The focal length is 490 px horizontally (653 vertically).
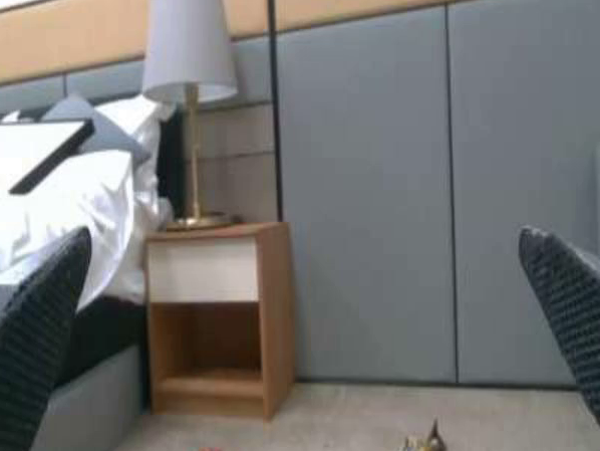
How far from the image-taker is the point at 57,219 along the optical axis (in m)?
1.075

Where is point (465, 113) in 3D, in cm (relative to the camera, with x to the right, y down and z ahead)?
(49.8, -25.7, 152.5)

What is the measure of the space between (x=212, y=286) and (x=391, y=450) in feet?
2.012

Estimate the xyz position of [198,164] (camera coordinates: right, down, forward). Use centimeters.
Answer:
(-34.4, -15.4, 162.0)

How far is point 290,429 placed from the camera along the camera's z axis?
52.40 inches

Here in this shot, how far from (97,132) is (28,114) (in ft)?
2.546

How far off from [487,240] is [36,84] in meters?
1.744

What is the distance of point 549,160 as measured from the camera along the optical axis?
147.3 cm

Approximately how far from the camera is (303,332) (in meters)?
1.738

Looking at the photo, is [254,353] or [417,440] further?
[254,353]

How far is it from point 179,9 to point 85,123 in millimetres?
404

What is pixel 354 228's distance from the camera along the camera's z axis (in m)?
1.655

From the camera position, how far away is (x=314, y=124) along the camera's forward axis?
1.661 meters

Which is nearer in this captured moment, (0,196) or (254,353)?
(0,196)

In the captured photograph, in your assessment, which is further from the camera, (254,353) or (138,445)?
(254,353)

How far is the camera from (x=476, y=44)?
4.914 ft

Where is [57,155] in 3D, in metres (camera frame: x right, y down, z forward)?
(-0.621, -0.135, 1.205)

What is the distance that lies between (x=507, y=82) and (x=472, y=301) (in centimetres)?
50.8

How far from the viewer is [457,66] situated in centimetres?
151.8

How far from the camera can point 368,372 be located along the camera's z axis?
5.524ft

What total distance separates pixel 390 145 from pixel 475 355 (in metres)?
0.566
